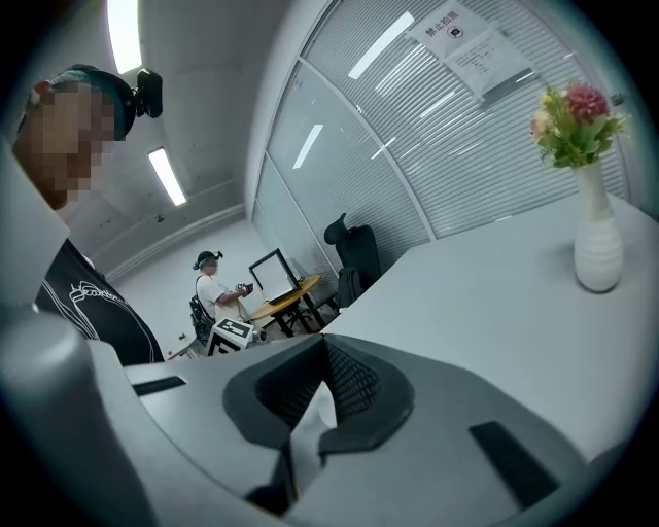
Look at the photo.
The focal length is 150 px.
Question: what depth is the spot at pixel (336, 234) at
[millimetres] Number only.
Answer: 1153

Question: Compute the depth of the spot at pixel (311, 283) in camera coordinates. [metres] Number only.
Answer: 1.71

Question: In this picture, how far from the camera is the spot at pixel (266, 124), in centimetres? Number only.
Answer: 134

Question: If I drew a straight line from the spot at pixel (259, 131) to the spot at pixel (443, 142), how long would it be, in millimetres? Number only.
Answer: 1989

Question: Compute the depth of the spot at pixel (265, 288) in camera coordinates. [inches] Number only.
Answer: 62

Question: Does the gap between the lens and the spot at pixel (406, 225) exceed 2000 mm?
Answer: No.

